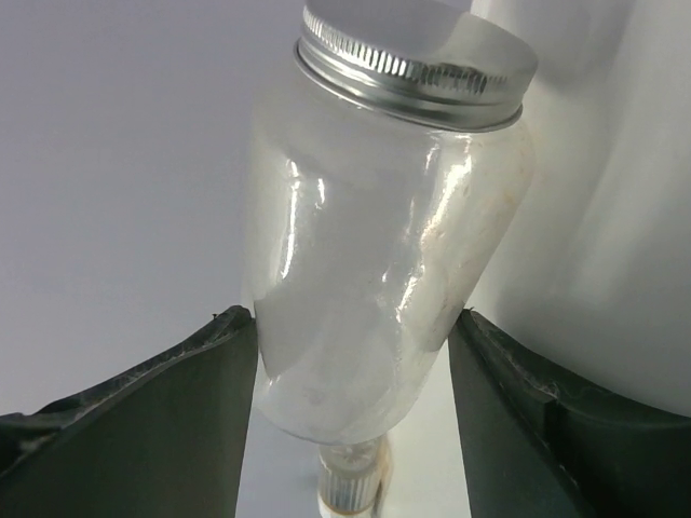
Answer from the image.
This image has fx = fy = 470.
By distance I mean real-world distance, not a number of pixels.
**How far is the point at (668, 42) located from the point at (93, 103)? Roughly is fine.**
7 in

**The point at (171, 56) is less than 10 in from camera, true?**
Yes

**So which is further, the point at (93, 103) or the point at (668, 42)?**
The point at (93, 103)

